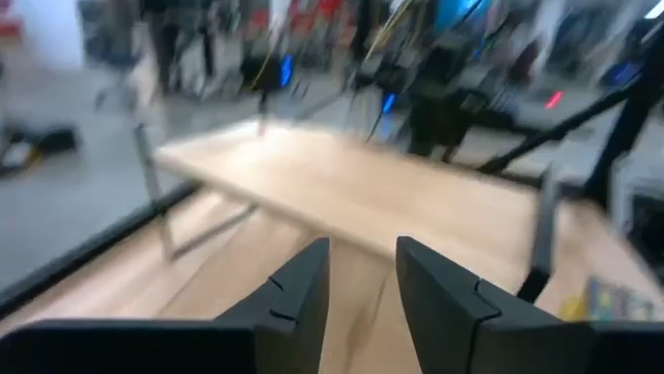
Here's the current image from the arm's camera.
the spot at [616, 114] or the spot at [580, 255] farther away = spot at [616, 114]
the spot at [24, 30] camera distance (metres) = 3.717
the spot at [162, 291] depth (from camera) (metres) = 0.390
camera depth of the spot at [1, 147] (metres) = 2.548
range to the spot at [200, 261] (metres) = 0.447
